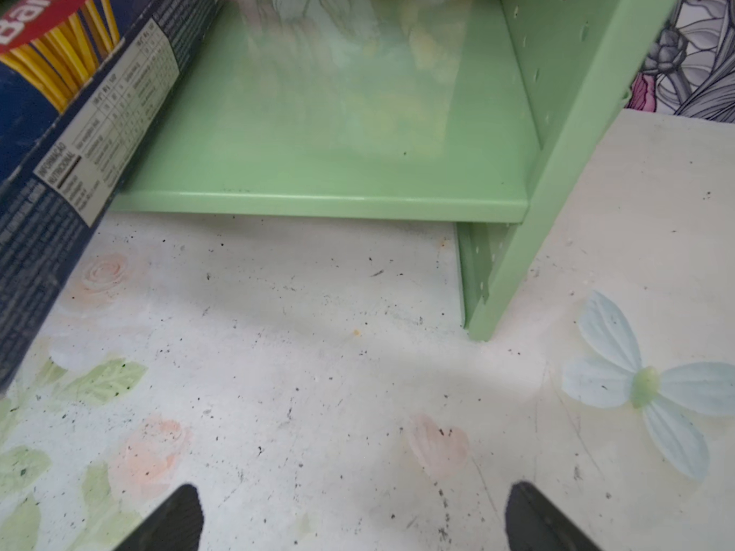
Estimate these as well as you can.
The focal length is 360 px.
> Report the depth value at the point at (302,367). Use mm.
241 mm
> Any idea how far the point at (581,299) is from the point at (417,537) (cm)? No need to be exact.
19 cm
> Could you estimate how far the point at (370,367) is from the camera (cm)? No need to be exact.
24 cm
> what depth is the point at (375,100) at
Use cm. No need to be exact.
19 cm
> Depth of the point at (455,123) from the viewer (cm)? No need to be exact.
17 cm
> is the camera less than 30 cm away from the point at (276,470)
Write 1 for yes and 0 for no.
1
